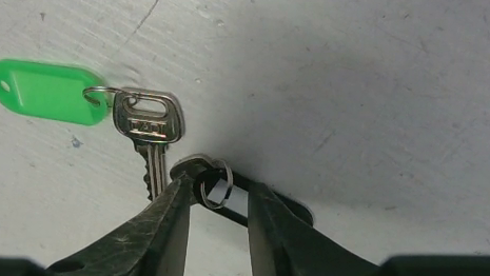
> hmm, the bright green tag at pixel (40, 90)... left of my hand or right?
left
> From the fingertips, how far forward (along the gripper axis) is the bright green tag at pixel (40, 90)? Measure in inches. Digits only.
1.1
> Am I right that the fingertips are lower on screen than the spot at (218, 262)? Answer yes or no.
No.
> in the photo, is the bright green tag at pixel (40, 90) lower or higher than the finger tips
Higher.
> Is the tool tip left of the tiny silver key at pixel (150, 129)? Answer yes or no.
No.
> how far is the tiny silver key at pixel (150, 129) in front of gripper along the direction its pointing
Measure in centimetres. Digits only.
1.6
